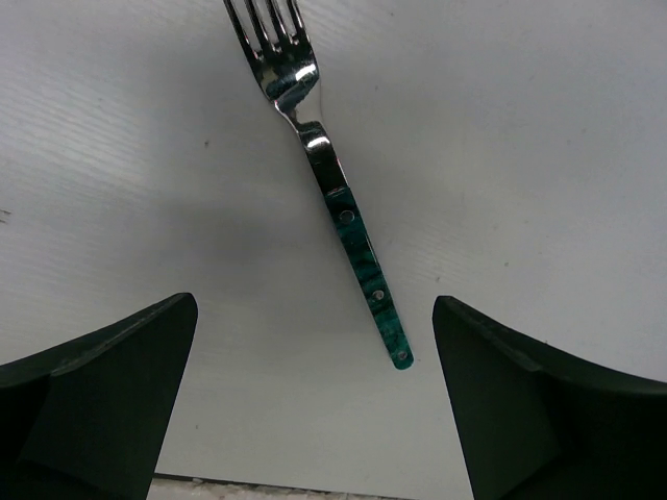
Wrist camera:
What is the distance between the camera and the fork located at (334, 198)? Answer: 17.1 centimetres
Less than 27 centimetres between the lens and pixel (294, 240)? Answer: yes
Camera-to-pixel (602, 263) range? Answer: 22.9 centimetres
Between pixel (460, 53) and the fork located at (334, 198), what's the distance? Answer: 7.6 centimetres
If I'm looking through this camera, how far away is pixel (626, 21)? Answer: 16.9 centimetres
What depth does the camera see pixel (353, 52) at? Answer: 15.3 centimetres
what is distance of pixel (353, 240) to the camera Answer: 18.1 centimetres
